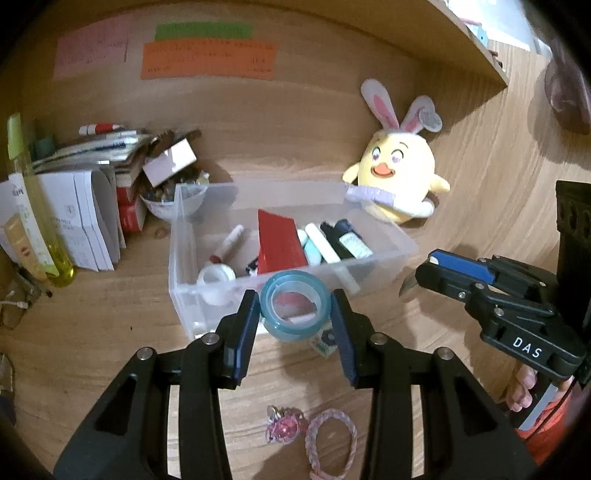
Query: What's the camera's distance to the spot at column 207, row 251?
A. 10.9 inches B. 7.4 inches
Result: A
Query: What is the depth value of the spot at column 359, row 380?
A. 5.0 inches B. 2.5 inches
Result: B
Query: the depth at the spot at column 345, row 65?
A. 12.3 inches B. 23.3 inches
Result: A
